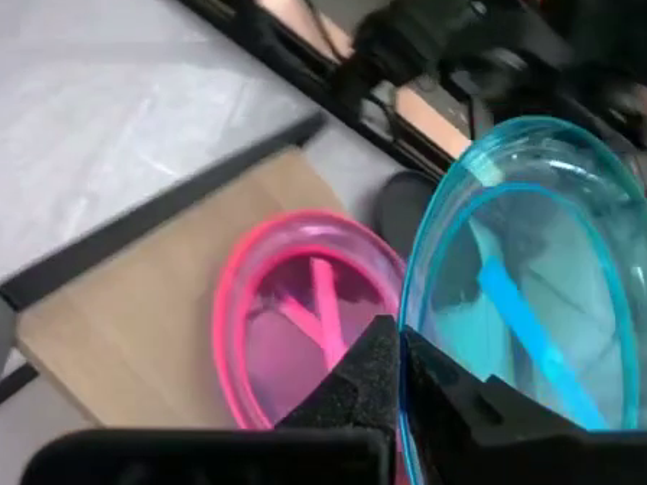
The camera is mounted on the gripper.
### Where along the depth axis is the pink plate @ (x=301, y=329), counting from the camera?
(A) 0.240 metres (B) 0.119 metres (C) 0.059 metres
A

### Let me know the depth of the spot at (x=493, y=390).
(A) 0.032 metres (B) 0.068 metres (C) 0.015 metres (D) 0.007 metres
B

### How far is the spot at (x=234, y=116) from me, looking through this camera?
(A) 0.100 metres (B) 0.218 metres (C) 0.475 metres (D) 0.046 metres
C

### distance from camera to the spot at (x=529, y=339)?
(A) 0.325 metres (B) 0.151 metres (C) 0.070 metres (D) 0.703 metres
B

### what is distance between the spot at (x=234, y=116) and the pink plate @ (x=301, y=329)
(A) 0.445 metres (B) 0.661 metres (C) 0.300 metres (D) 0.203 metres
C

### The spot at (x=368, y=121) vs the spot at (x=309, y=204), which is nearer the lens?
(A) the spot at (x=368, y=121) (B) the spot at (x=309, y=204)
B

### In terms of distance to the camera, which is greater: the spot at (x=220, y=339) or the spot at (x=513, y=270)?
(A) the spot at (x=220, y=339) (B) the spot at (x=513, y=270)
A

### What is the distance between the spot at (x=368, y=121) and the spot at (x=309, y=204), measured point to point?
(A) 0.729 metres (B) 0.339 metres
B

